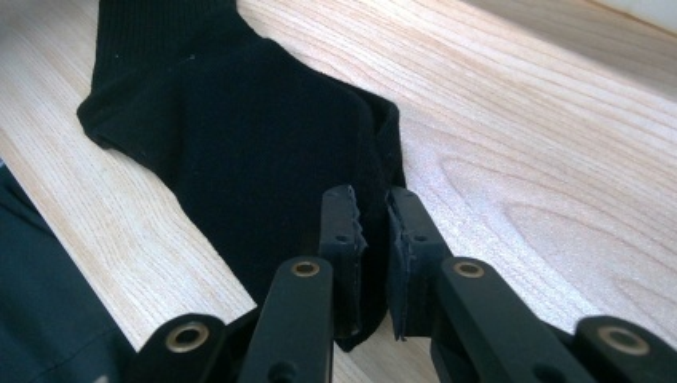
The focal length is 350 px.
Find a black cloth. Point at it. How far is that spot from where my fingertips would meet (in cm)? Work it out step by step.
Where the fingertips would meet: at (365, 211), depth ≈ 11.2 cm
Black cloth: at (253, 131), depth ≈ 15.2 cm
Ahead = object depth - fingertip depth = 15.2 - 11.2 = 4.0 cm
Right of the fingertips ≈ -4.6 cm
Down from the fingertips ≈ -3.3 cm
Straight-line distance = sqrt(ahead^2 + right^2 + down^2) = sqrt(4.0^2 + (-4.6)^2 + (-3.3)^2) = 6.9 cm
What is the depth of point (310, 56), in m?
0.162
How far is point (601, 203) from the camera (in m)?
0.117
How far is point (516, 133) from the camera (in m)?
0.130
